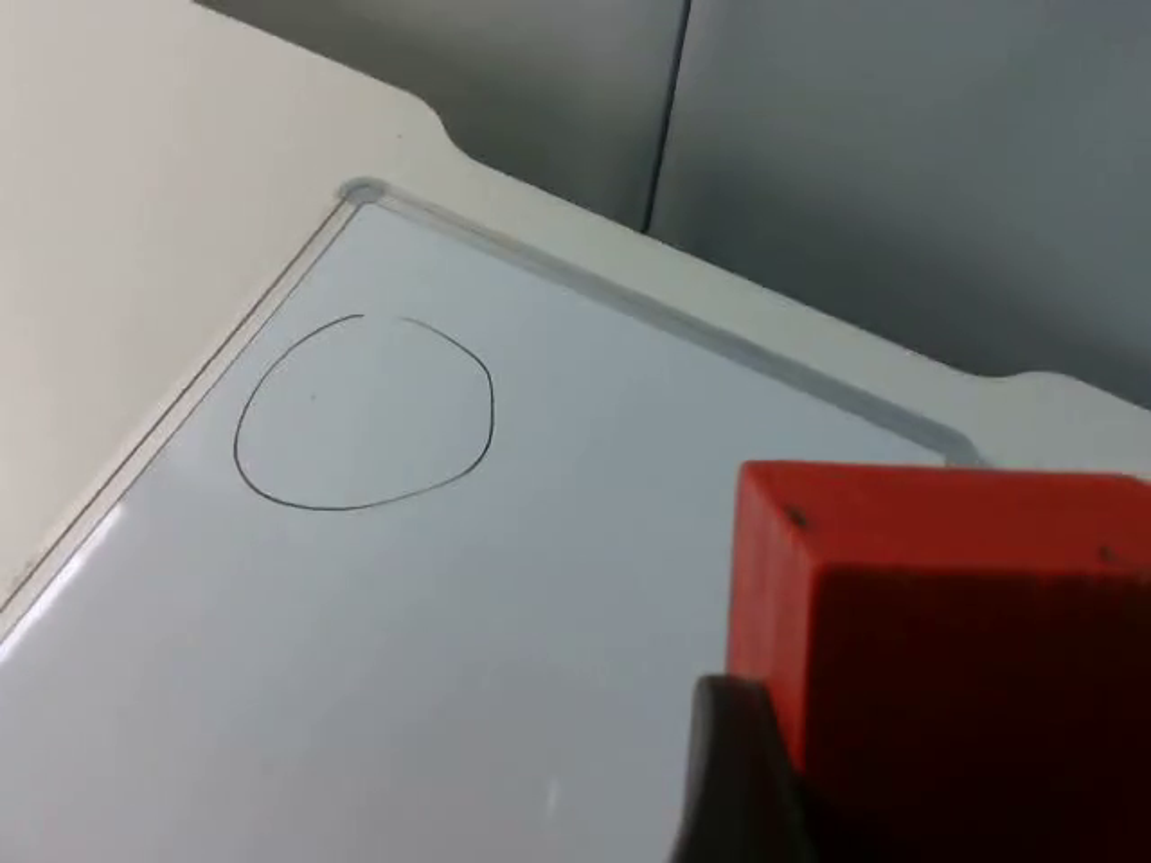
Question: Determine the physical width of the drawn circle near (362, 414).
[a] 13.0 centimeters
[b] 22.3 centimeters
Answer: a

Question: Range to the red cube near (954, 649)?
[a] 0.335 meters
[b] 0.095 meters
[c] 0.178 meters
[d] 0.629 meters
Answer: b

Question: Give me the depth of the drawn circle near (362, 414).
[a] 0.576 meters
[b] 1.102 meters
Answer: a

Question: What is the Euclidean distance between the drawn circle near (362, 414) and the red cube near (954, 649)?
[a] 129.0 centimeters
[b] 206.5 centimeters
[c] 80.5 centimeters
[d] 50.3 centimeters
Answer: d

